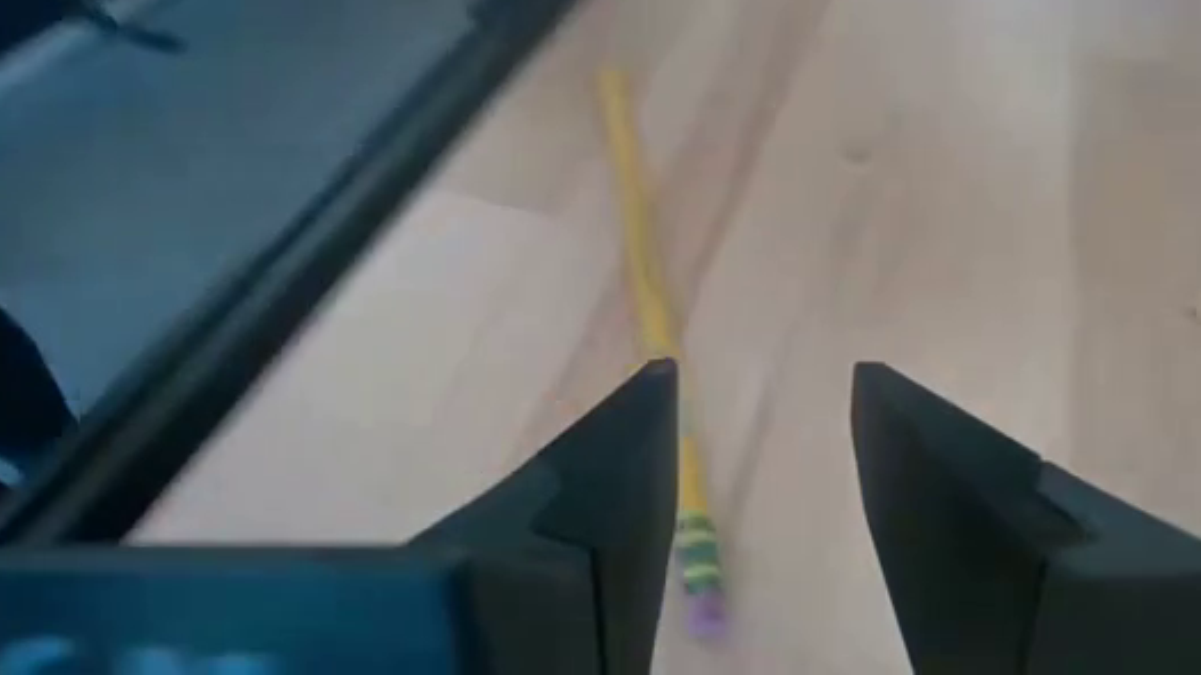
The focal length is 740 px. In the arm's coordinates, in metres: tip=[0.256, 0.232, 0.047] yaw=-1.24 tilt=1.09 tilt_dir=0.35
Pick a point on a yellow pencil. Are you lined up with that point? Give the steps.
Yellow pencil: pixel (698, 559)
Where the gripper would land if lowered vertically: (763, 535)
Gap right in the picture ≈ -0.013 m
Gap up in the picture ≈ -0.006 m
Picture right, in the arm's axes = (cos(yaw), sin(yaw)) = (cos(-1.24), sin(-1.24)) = (0.325, -0.946)
Picture up, in the arm's axes = (-sin(yaw), cos(yaw)) = (0.946, 0.325)
Move = gap right × picture right + gap up × picture up = -0.013 × (0.325, -0.946) + (-0.006) × (0.946, 0.325) = (-0.010, 0.010) m
Target = tip + move = (0.256, 0.232) + (-0.010, 0.010) = (0.246, 0.242) m
Length of the move = √((-0.010)² + 0.010²) = 0.014 m
Lined up (within 0.02 m)? 0.014 < 0.02, so yes
